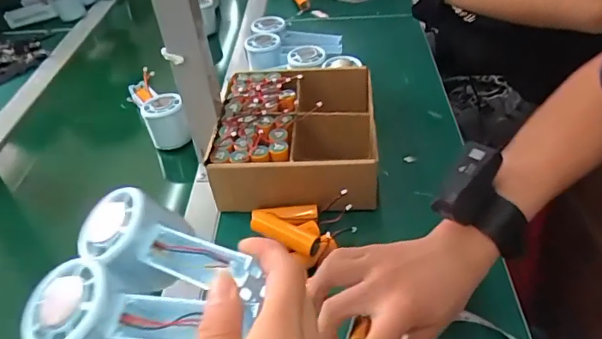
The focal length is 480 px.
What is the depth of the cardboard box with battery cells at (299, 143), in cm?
59.3
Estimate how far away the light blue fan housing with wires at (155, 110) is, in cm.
68.1
